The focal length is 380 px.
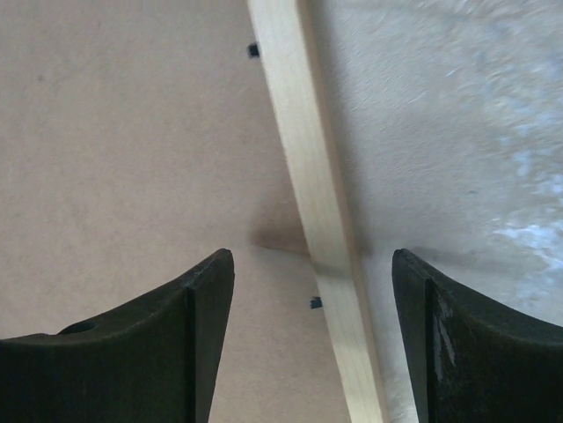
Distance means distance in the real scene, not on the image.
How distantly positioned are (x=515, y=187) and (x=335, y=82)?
0.073 metres

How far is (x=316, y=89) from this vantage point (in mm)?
129

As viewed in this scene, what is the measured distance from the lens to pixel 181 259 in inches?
7.17

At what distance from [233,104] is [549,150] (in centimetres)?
11.1

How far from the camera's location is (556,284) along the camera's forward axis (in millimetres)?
135

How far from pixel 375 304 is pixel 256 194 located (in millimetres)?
69

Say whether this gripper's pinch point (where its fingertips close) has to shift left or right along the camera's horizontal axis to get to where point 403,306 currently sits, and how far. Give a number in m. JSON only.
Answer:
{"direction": "right", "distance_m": 0.030}

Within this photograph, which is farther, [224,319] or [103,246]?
[103,246]

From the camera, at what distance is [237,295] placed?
0.593 feet

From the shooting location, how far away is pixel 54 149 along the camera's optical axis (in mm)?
179

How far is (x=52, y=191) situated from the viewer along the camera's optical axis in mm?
190

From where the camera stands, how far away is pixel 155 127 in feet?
0.520

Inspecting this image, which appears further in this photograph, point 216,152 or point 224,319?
point 216,152

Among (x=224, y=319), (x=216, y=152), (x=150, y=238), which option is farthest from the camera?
(x=150, y=238)

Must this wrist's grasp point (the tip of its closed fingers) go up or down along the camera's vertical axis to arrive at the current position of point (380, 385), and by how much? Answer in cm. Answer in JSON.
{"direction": "down", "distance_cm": 6.3}

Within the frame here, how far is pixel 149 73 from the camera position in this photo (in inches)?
5.92

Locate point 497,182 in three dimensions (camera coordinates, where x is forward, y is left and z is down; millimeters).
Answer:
(128, -76, -10)

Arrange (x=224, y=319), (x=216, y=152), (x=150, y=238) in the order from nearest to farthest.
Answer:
(x=224, y=319), (x=216, y=152), (x=150, y=238)

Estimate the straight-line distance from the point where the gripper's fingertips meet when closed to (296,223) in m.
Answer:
0.016

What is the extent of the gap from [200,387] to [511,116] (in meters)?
0.127

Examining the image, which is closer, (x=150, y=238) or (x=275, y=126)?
(x=275, y=126)

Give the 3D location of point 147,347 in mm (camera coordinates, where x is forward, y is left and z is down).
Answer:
(76, 26, 26)

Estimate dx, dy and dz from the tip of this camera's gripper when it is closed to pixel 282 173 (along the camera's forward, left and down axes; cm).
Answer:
(0.0, 1.2, -3.3)

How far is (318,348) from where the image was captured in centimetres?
17.9

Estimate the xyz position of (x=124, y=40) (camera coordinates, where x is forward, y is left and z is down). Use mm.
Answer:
(148, 58, -64)

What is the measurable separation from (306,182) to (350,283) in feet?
0.143

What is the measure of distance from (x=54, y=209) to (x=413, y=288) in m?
0.172
